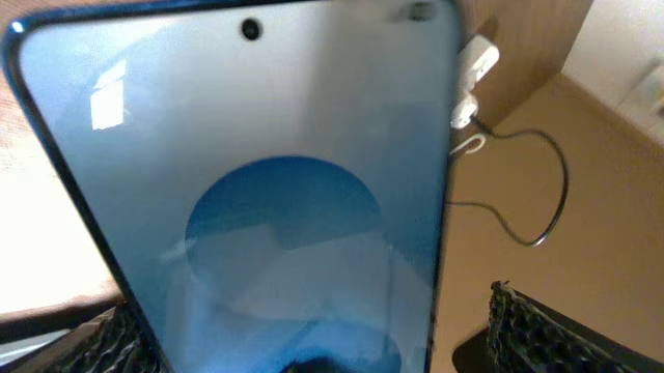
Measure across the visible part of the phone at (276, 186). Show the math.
Real size ≈ 7.3 cm
Edges: (66, 186), (444, 186)
Apparent size = 444 - 66 = 378 px
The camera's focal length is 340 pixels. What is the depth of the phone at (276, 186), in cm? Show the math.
Depth = focal length × real size / apparent size = 340 × 7.3 / 378 = 6.6 cm
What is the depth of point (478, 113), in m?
0.66
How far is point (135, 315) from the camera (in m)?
0.08
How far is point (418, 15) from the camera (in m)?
0.06
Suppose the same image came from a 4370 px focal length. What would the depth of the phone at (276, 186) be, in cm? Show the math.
Depth = focal length × real size / apparent size = 4370 × 7.3 / 378 = 84.4 cm
